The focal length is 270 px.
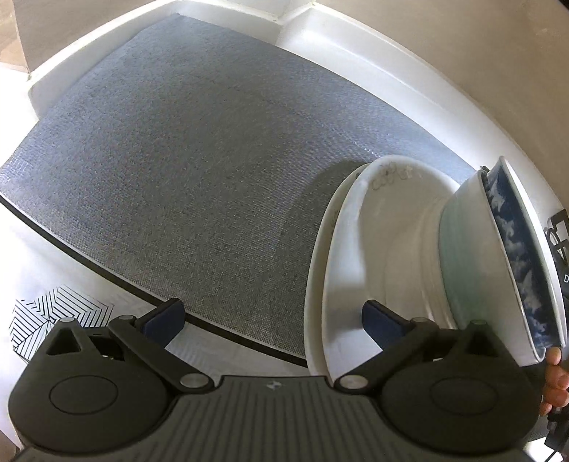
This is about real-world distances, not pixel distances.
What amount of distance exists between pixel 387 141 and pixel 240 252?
20.0cm

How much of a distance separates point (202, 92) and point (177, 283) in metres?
0.164

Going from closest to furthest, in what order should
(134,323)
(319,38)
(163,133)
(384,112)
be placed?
1. (134,323)
2. (163,133)
3. (384,112)
4. (319,38)

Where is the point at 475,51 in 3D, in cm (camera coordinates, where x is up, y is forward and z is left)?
(29.4, 28.9, -31.5)

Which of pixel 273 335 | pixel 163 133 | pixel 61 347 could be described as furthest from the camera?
pixel 163 133

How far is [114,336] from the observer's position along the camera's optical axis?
75mm

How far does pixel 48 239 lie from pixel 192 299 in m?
0.102

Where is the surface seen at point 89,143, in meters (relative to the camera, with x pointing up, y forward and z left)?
(0.066, 0.157, 0.144)

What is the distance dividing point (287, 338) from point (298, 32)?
0.377 meters

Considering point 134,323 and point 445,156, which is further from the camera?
point 445,156

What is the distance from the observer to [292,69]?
0.854 ft

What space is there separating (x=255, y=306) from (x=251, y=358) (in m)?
0.028

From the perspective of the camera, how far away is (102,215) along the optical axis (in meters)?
0.140

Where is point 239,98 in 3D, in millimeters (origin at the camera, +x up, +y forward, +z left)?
(114, 213, 38)

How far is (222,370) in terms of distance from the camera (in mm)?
123

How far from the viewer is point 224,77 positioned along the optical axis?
223 mm

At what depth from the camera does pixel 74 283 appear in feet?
0.383

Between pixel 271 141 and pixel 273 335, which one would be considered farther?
pixel 271 141

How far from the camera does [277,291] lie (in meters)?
0.152

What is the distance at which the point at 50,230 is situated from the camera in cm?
12.3

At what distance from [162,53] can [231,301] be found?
24.9 centimetres

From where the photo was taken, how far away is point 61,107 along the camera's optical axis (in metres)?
0.154
